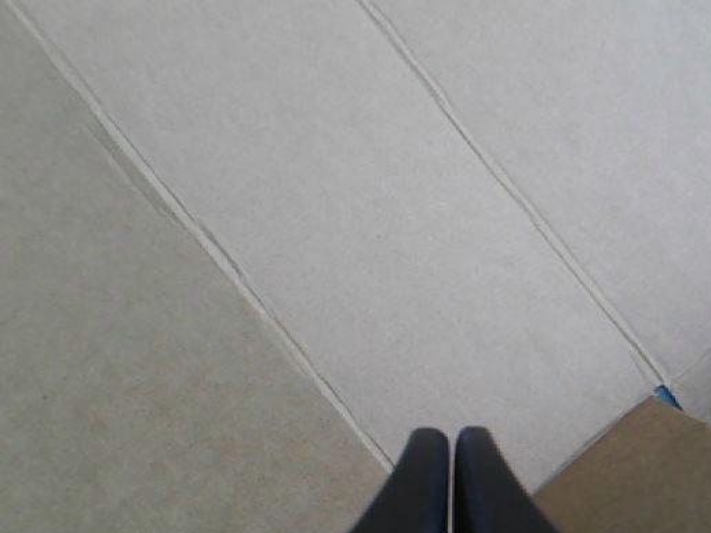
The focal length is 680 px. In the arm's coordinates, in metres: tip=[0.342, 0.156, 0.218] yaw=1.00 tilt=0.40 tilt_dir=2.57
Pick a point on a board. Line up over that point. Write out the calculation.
Board: at (415, 207)
Spot straight below the gripper: (440, 397)
Error right in the image ≈ -0.011 m
Error up in the image ≈ 0.071 m
Image right, in the arm's axes = (cos(yaw), sin(yaw)) = (cos(1.00), sin(1.00)) = (0.540, 0.841)
Image up, in the arm's axes = (-sin(yaw), cos(yaw)) = (-0.841, 0.540)
Move = error right * image right + error up * image up = -0.011 * (0.540, 0.841) + 0.071 * (-0.841, 0.540) = (-0.066, 0.029) m
New position = tip + move = (0.342, 0.156) + (-0.066, 0.029) = (0.276, 0.185) m
Length of the move = sqrt((-0.066)^2 + 0.029^2) = 0.072 m
Lined up already (within 0.02 m)? 0.072 >= 0.02, so no
